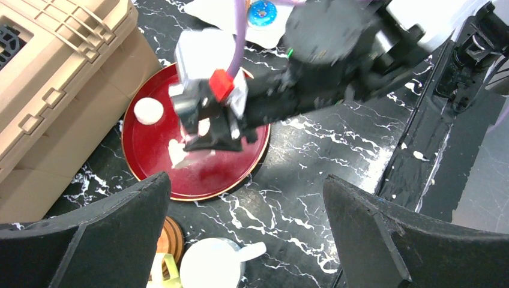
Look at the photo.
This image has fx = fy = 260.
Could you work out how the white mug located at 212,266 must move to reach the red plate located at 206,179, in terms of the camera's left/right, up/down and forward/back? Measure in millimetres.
left by 30 millimetres, up by 108 millimetres and forward by 128 millimetres
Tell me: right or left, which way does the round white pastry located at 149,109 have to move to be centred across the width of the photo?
right
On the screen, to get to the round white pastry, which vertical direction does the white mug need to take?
up
